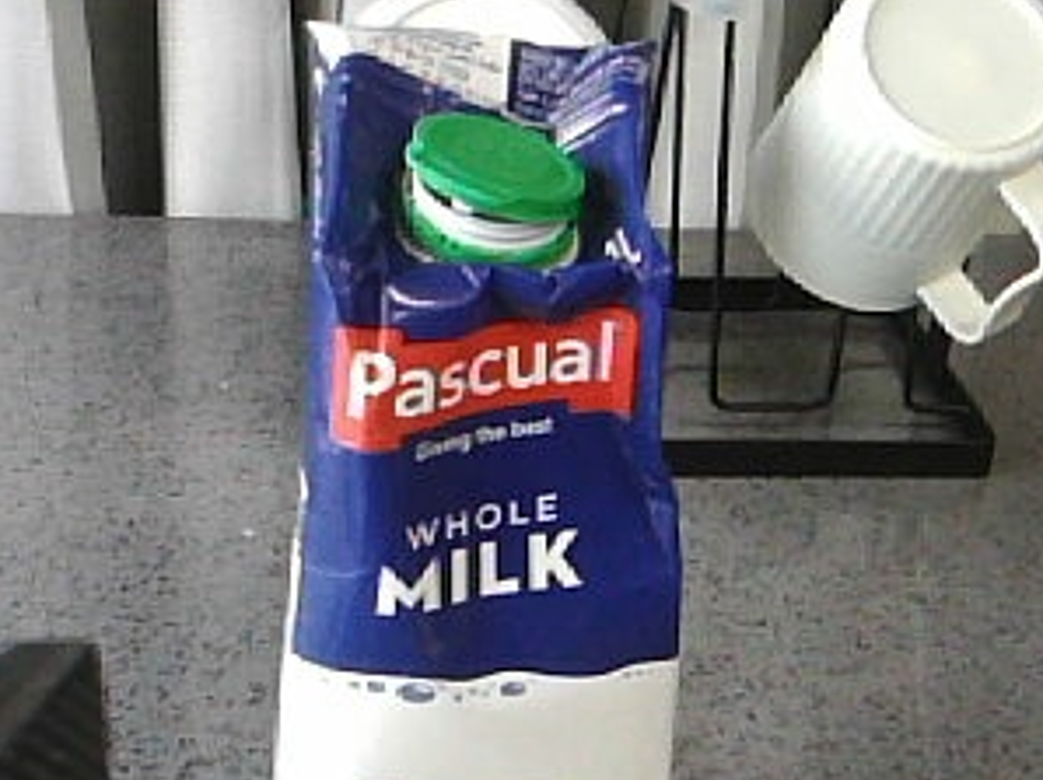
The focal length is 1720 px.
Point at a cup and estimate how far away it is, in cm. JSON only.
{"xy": [918, 127], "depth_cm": 49.5}
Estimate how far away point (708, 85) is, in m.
0.615
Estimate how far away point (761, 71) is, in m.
0.734
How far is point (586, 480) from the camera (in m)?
0.294
